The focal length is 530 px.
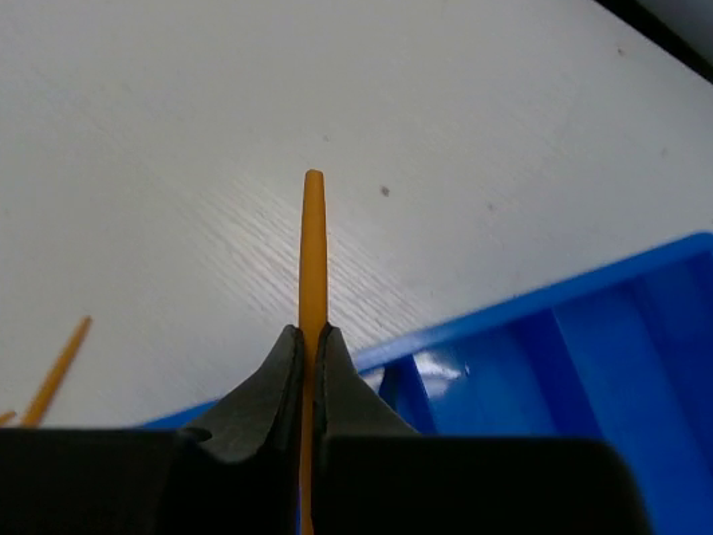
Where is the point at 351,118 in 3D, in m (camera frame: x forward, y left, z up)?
(0.372, 0.004, 0.105)

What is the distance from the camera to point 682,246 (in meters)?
0.277

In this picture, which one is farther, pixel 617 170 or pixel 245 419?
pixel 617 170

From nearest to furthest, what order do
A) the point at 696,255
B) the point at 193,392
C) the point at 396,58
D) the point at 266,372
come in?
the point at 266,372 < the point at 696,255 < the point at 193,392 < the point at 396,58

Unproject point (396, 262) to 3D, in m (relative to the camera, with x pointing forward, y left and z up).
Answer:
(0.353, -0.026, 0.003)

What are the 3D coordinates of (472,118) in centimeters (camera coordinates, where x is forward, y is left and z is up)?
(37.7, -8.2, 10.5)

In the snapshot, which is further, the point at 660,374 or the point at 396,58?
the point at 396,58

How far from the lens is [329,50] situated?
0.382 m

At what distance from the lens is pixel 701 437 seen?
0.327 m

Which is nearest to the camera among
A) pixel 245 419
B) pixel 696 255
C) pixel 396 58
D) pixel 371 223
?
pixel 245 419

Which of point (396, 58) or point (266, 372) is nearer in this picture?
point (266, 372)

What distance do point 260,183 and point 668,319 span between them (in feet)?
0.898

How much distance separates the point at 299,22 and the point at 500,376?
0.941 feet

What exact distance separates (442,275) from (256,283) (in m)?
0.124

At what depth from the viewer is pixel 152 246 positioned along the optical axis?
0.346m

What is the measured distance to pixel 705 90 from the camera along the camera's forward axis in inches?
15.40

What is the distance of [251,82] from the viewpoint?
37.4 centimetres

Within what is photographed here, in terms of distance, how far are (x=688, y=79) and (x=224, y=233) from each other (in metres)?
0.353

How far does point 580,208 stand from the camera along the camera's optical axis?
368mm

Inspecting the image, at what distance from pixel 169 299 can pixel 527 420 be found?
0.242 m

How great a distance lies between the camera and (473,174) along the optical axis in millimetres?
368

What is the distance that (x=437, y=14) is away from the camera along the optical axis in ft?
1.289

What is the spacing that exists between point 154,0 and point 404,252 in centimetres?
26.2
